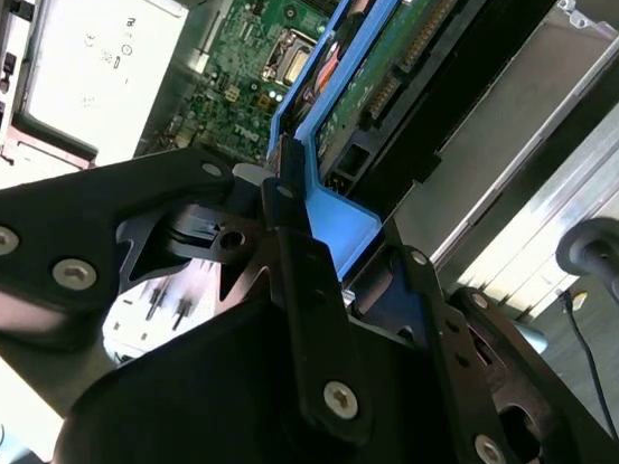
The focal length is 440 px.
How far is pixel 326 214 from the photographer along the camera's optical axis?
130 millimetres

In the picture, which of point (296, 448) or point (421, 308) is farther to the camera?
point (421, 308)

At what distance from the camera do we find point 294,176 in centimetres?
13.4

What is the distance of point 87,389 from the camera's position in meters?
0.059

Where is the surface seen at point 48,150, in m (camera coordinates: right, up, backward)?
(-0.179, 0.056, -0.295)

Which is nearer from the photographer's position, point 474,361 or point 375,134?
point 474,361

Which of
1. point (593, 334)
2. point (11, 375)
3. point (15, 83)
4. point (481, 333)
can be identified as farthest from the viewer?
point (593, 334)

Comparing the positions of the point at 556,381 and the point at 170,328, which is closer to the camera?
the point at 556,381

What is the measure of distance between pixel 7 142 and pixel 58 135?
0.107ft

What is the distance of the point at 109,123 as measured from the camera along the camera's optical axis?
295mm

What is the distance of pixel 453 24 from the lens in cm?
11.2

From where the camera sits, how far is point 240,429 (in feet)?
0.202

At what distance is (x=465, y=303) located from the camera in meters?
0.118

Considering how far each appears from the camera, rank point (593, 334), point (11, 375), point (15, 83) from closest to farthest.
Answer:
1. point (11, 375)
2. point (15, 83)
3. point (593, 334)

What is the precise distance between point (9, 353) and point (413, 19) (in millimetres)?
117

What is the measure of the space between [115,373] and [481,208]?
0.994 feet

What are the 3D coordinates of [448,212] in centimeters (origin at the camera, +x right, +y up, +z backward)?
(11.2, 1.6, -36.2)

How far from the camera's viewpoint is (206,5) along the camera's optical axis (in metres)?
0.315

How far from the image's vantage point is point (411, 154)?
0.131 m

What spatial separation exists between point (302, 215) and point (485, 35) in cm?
6.6

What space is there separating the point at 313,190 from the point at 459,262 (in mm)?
243

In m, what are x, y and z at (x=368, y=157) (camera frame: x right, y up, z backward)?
(0.018, 0.023, -0.133)

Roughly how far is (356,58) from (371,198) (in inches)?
1.80
